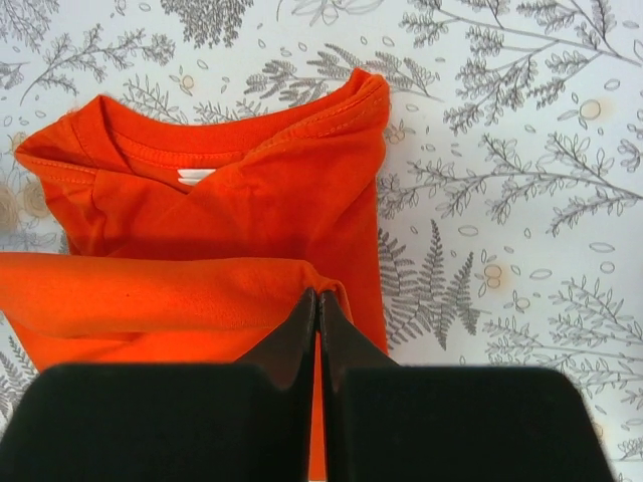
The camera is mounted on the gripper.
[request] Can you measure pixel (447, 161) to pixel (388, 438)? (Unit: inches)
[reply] 8.0
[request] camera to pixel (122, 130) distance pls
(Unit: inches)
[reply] 10.0
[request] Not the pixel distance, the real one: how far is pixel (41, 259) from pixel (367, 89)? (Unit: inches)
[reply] 7.4
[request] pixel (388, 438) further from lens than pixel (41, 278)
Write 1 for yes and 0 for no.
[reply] 0
